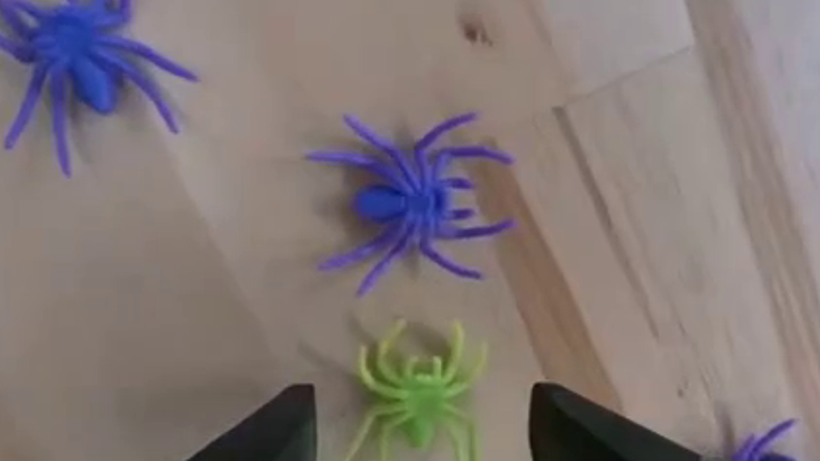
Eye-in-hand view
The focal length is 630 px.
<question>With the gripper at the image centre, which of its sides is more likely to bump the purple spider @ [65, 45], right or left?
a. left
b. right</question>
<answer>a</answer>
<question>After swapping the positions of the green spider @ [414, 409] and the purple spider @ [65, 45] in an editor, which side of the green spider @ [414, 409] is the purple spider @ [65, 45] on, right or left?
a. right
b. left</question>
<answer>a</answer>
